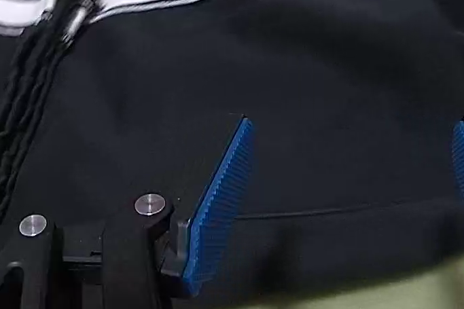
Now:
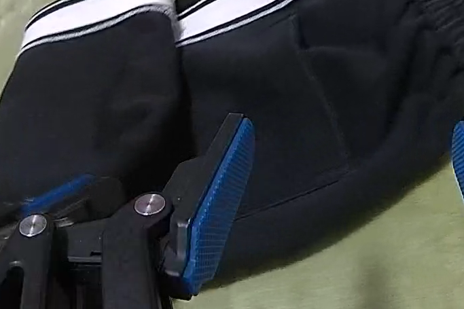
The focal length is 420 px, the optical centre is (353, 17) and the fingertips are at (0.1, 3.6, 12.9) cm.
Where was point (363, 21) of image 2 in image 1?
out of view
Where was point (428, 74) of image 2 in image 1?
out of view
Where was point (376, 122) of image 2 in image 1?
out of view
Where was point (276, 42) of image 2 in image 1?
[403, 12]
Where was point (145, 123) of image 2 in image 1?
[213, 64]
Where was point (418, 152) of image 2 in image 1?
out of view
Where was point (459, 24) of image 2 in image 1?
out of view
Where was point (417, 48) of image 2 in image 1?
out of view
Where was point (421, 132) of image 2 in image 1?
out of view
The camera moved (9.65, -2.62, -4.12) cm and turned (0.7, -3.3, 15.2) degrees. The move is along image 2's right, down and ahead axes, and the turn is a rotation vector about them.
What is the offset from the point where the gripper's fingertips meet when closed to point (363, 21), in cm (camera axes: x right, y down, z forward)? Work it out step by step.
Match in image 1: out of view, so can't triangulate
Depth ≈ 26.1 cm
Right of the camera = (x - centre x) · depth / focal length = (363 - 353) · 26.1 / 420 = 0.6 cm
Down from the camera = (y - centre y) · depth / focal length = (21 - 17) · 26.1 / 420 = 0.2 cm
Offset = (right, down, depth) - fingertips = (0.6, 0.2, 26.1) - (0.1, 3.6, 12.9) = (0.5, -3.4, 13.2) cm
Between the fingers? no
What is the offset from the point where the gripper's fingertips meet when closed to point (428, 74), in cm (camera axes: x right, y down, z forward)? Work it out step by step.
Match in image 1: out of view, so can't triangulate
Depth ≈ 22.2 cm
Right of the camera = (x - centre x) · depth / focal length = (428 - 353) · 22.2 / 420 = 4.0 cm
Down from the camera = (y - centre y) · depth / focal length = (74 - 17) · 22.2 / 420 = 3.0 cm
Offset = (right, down, depth) - fingertips = (4.0, 3.0, 22.2) - (0.1, 3.6, 12.9) = (3.9, -0.6, 9.3) cm
Between the fingers? no
